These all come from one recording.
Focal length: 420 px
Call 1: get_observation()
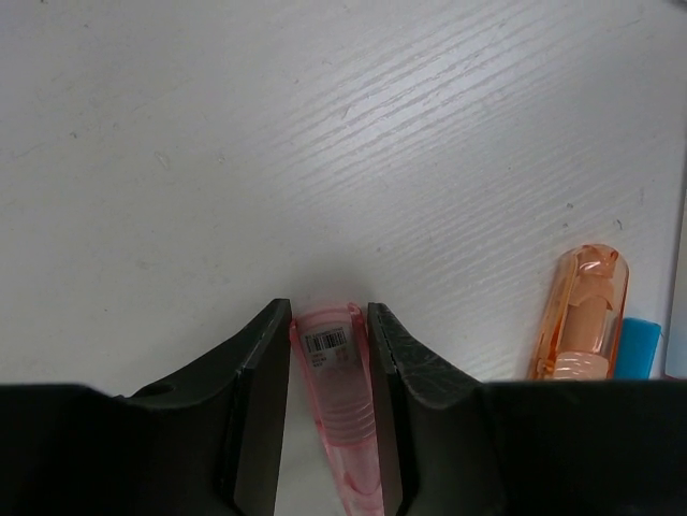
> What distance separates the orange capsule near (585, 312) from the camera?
It's 14 centimeters away.
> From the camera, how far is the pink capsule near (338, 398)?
15 centimeters.
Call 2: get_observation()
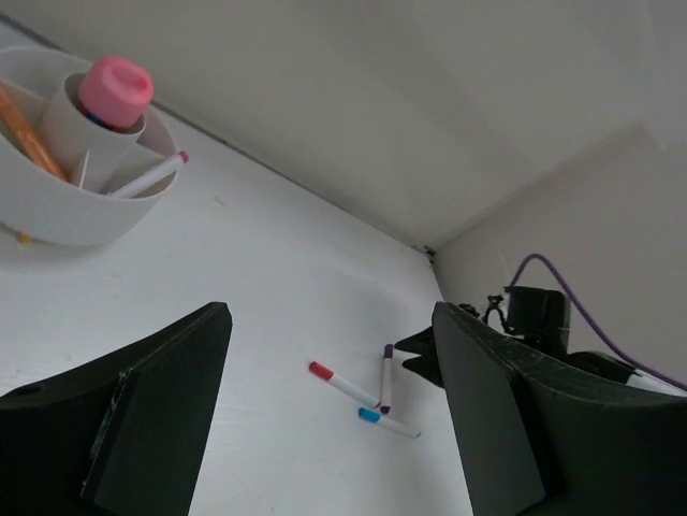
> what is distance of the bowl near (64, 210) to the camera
Somewhere near 31 centimeters.
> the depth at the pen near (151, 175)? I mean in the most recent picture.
The depth is 36 centimeters.
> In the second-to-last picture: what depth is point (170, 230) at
It's roughly 15 centimeters from the lens.
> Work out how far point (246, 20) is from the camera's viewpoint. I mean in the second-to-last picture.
Close to 14 centimeters.
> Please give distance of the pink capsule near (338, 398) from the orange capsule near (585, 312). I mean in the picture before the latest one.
Best guess: 9 centimeters.
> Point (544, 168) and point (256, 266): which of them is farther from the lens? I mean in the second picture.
Point (544, 168), it's more distant.
